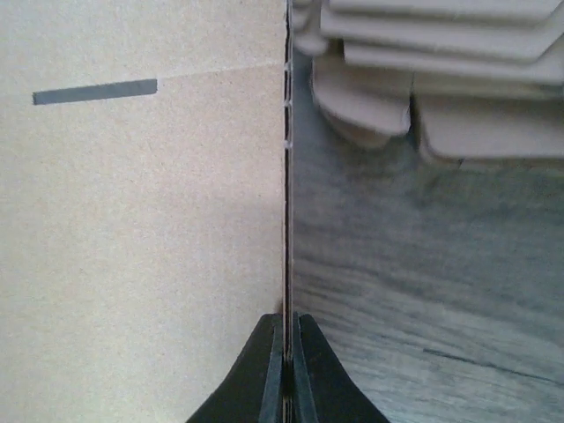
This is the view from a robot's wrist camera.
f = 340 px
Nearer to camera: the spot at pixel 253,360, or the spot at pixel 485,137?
the spot at pixel 253,360

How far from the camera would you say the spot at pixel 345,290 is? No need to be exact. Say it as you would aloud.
nineteen centimetres

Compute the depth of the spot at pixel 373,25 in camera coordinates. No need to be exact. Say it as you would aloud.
nineteen centimetres

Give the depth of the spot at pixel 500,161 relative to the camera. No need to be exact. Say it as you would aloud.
sixteen centimetres

